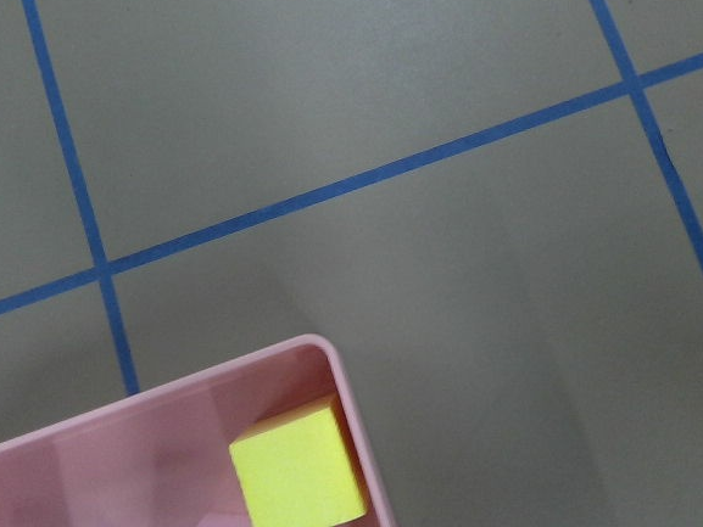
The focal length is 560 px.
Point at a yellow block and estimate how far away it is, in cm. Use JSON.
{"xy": [293, 463], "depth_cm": 30.5}
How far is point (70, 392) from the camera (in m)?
0.400
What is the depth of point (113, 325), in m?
0.403
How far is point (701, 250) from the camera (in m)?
0.373
